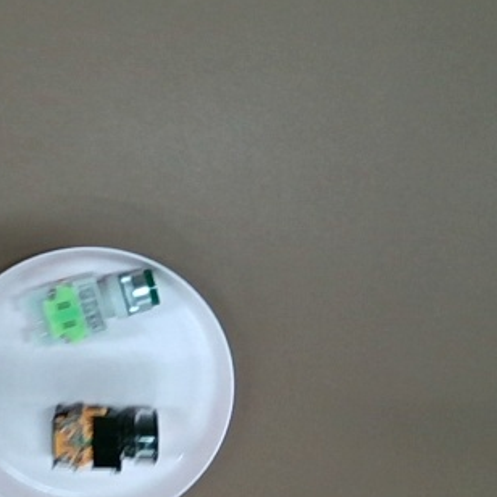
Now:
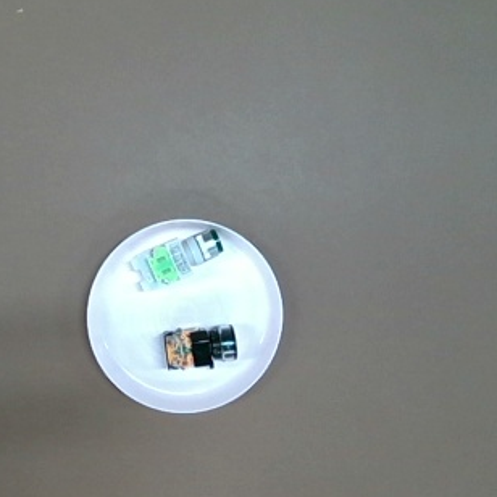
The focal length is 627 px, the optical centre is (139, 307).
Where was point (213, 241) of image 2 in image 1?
[146, 288]
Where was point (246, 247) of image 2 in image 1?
[192, 301]
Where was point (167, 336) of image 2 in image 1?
[58, 416]
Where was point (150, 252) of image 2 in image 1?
[49, 291]
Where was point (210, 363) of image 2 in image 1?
[117, 464]
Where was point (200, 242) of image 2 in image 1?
[127, 288]
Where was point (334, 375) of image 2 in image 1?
[289, 492]
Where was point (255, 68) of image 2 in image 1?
[249, 36]
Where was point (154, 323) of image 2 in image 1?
[43, 390]
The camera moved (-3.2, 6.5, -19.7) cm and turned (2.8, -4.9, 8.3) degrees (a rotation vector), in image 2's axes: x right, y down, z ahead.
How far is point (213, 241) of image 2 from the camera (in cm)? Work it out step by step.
Same point in image 1: (146, 288)
Lens distortion: small
With the camera's turn undone = (146, 288) rotated by (-2.8, 4.9, -8.3) degrees = (199, 314)
Disparity in y = 314 - 241 = 73 px
Pixels from centre = 314 - 307 = 7 px
Depth = (focal length * move down - pixels from centre * move ahead) / disparity = (627 * 6.5 - 7 * (-19.7)) / 73 = (4075.5 - (-137.9)) / 73 = 4213.4 / 73 = 57.7 cm
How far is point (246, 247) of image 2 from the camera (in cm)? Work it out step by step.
Same point in image 1: (192, 301)
Lens distortion: small
With the camera's turn undone = (192, 301) rotated by (-2.8, 4.9, -8.3) degrees = (247, 320)
Disparity in y = 320 - 247 = 73 px
Pixels from centre = 320 - 307 = 13 px
Depth = (focal length * move down - pixels from centre * move ahead) / disparity = (627 * 6.5 - 13 * (-19.7)) / 73 = (4075.5 - (-256.1)) / 73 = 4331.6 / 73 = 59.3 cm
